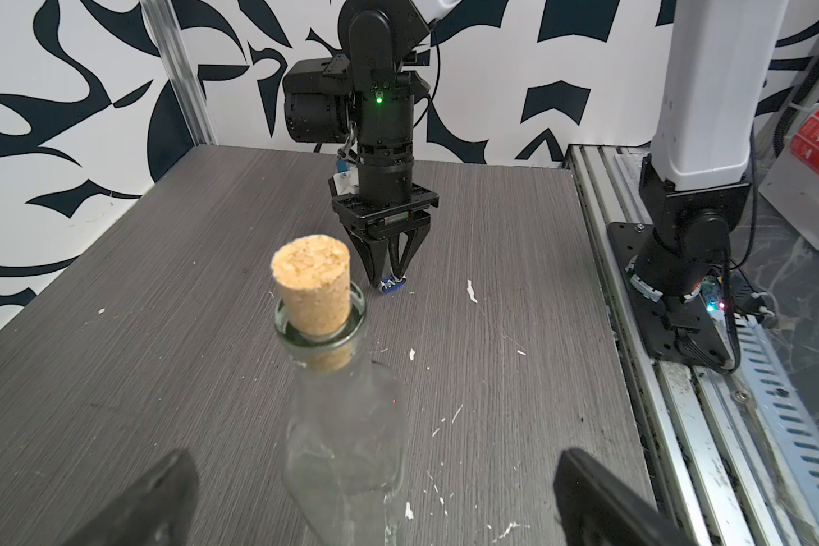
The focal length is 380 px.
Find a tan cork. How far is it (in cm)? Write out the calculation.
Location: (313, 285)
Opposite edges: (280, 296), (350, 277)
Span in pixels = sqrt((350 - 280)**2 + (296 - 277)**2) = 73 px
True span ~ 2.0 cm
Distance = focal length * true span / span in pixels = 380 * 2.0 / 73 = 10.4 cm
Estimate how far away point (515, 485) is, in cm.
31.0
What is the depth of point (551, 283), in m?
0.460
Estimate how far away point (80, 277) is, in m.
0.524
